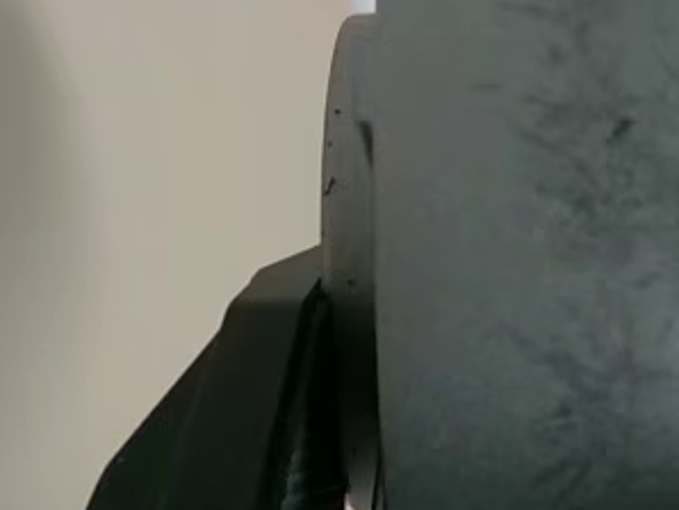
If I'm looking through this camera, how far away is the spot at (623, 351)? Answer: approximately 0.065 meters
Check whether the distance from the camera to the spot at (411, 162) exceeds 0.1 meters. Yes or no? Answer: no
is the camera less than 0.1 meters away from the spot at (664, 349)
Yes or no? Answer: yes
Distance of the spot at (657, 249) from the lens? Answer: approximately 0.065 meters
If you stretched a string from the spot at (623, 351) straight to the spot at (657, 249), how long would it be? Answer: approximately 0.008 meters
Camera distance of the spot at (532, 83)? Answer: approximately 0.071 meters
